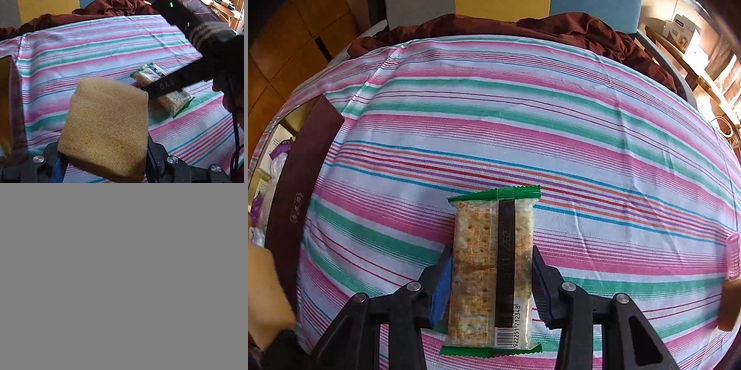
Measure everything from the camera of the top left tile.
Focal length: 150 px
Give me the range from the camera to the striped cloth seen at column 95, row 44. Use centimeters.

34.7 centimeters

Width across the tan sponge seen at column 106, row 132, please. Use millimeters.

53 millimeters

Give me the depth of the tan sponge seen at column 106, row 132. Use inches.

3.6 inches

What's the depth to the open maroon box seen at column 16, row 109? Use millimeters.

173 millimeters

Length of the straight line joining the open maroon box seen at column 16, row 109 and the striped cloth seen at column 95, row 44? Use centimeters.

23.7 centimeters

